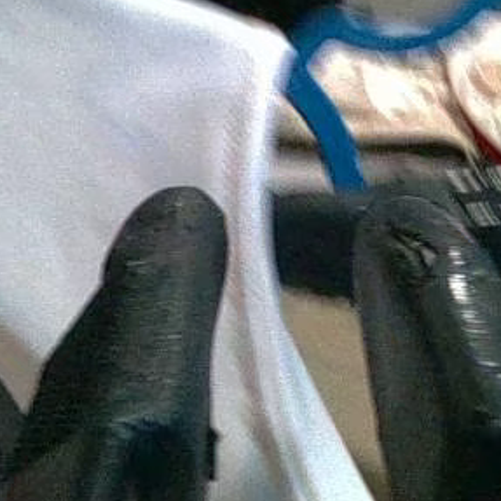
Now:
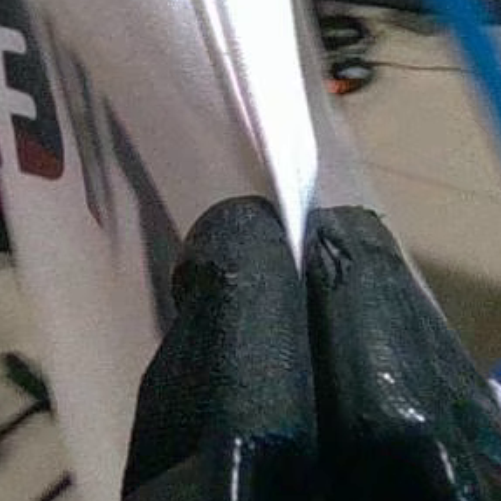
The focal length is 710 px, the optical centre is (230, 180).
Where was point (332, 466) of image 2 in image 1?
on the gripper
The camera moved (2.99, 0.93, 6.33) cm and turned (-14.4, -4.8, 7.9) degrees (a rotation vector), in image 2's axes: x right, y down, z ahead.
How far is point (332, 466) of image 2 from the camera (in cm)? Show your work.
Match in image 1: it moves with the camera, so can't triangulate
Depth by eye: about 6.2 cm
